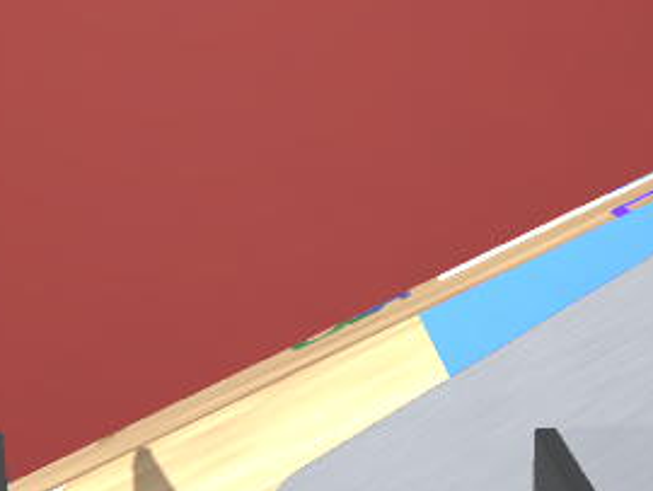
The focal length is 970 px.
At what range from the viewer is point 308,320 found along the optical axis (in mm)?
1039

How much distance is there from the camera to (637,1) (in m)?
0.986

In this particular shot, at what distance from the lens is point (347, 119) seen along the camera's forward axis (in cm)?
100.5

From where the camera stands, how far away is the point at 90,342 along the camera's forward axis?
104.3 cm

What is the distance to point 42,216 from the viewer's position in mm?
1022

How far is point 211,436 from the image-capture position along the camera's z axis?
21.2 centimetres

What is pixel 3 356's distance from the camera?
1.046 metres
